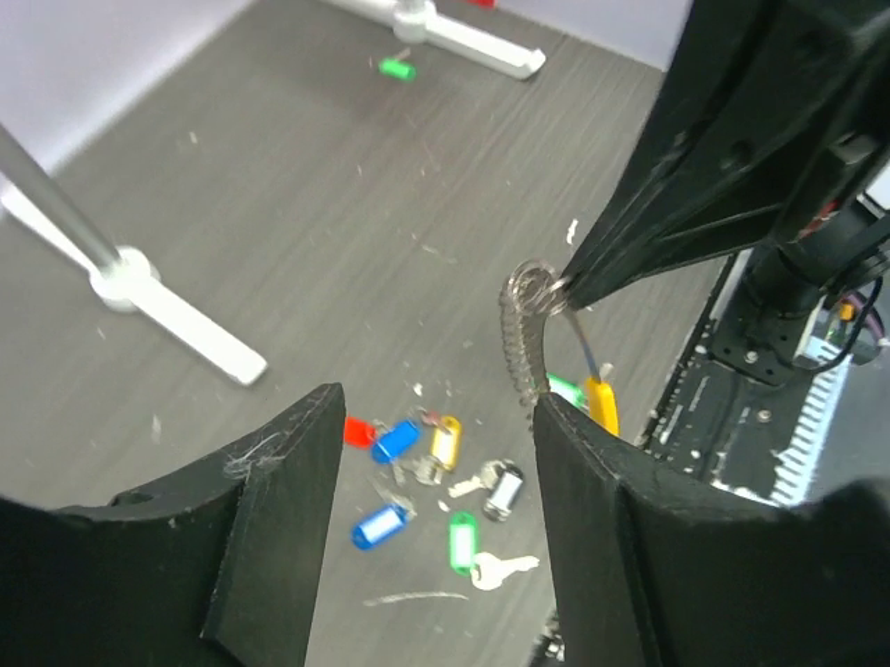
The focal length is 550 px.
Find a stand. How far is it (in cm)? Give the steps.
Pixel: (125, 281)
Edges: (95, 289), (132, 248)
Span in pixels = √((132 - 95)² + (289 - 248)²) = 55 px
Real span ≈ 5.3 cm
Depth = focal length × real span / span in pixels = 550 × 5.3 / 55 = 53.0 cm
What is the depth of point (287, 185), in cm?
60.6
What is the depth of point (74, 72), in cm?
61.6
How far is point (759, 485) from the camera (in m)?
0.454
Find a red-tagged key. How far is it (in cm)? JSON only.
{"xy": [359, 434], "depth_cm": 48.0}
